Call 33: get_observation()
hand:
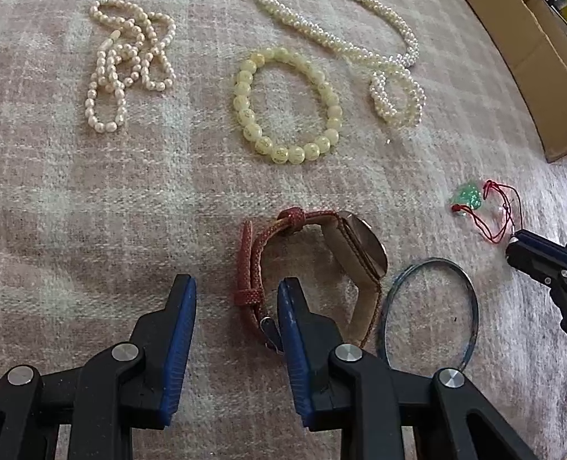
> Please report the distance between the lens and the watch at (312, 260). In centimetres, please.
14.3cm
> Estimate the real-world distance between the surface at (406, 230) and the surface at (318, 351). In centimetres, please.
10.0cm
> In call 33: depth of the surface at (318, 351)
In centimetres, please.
8.4cm
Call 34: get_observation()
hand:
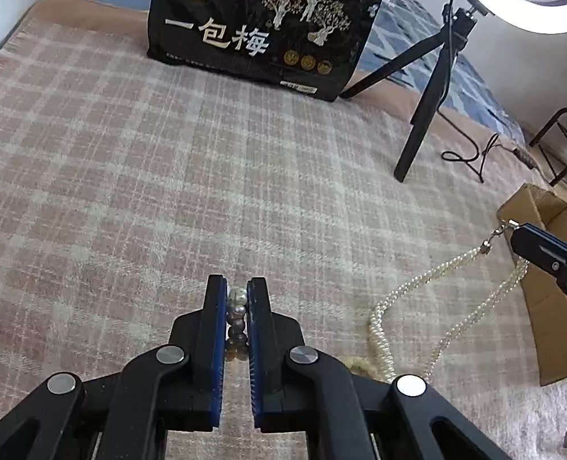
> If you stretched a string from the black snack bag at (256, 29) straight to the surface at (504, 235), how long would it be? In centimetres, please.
40.0cm
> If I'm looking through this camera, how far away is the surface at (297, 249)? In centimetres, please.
26.8cm
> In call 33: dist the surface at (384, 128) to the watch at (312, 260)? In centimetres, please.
8.6cm
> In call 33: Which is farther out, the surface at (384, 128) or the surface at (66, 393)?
the surface at (384, 128)
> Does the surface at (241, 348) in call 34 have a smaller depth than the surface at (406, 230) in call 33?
yes
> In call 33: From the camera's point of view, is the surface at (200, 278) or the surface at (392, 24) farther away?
the surface at (392, 24)
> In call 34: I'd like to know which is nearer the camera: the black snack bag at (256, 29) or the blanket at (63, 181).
the blanket
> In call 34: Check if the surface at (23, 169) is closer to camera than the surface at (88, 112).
yes
